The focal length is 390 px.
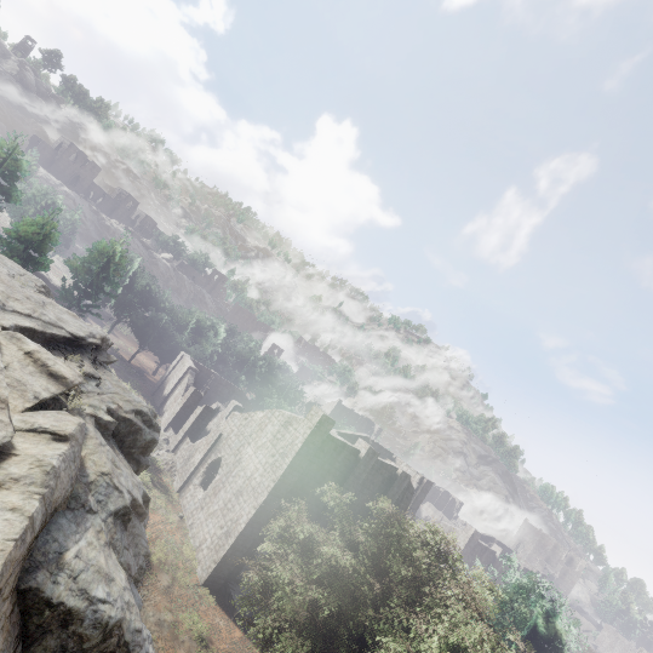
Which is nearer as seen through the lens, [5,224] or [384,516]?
[384,516]

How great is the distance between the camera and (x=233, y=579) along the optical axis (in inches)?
961

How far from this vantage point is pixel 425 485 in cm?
3877

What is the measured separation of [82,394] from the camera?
9885 mm

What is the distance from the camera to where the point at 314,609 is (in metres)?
12.7

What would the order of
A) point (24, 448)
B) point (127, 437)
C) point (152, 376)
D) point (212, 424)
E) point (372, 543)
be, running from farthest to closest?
1. point (152, 376)
2. point (212, 424)
3. point (372, 543)
4. point (127, 437)
5. point (24, 448)

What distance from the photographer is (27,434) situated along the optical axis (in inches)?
226

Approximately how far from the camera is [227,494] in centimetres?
2689

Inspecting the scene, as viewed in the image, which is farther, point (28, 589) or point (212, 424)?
point (212, 424)

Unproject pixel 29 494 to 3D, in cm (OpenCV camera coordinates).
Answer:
(-377, 215, 471)

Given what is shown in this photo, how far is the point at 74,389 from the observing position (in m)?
9.66

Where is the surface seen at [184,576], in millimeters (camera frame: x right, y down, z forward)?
(-8528, 14985, 22650)

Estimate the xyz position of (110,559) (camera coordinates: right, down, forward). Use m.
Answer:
(-3.51, 3.79, 6.08)

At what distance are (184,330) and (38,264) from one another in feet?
110

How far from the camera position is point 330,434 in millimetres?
25636

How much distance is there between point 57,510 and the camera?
5644 millimetres

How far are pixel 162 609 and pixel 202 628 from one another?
8.00 ft

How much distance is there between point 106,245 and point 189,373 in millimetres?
16342

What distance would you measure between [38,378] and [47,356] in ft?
2.51

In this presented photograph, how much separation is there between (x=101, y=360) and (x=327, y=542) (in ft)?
34.0

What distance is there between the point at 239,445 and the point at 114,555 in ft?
77.7

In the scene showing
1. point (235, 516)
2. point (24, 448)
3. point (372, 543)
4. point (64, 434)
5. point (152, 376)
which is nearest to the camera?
point (24, 448)

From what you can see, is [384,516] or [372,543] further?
[384,516]
